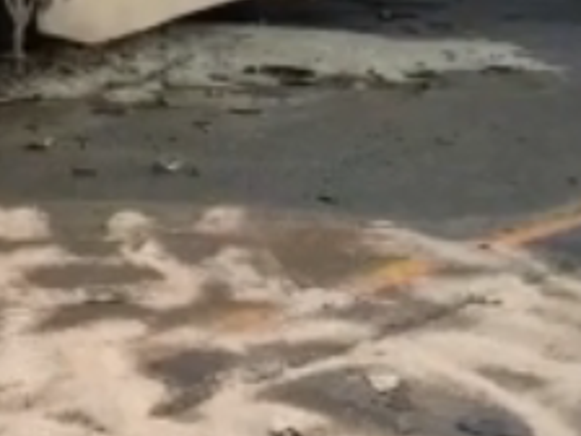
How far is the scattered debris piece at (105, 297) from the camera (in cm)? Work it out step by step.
Endpoints: (84, 296), (127, 296)
Physical size: about 15.1 cm
Apparent size = 127 - 84 = 43 px
Focal length: about 1940 px
Distance = focal length * physical size / apparent size = 1940 * 15.1 / 43 = 681.3 cm
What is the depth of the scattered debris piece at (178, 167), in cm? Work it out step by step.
Endpoints: (151, 167), (199, 169)
Physical size: about 23.4 cm
Apparent size = sqrt((199 - 151)^2 + (169 - 167)^2) = 48 px
Distance = focal length * physical size / apparent size = 1940 * 23.4 / 48 = 945.8 cm
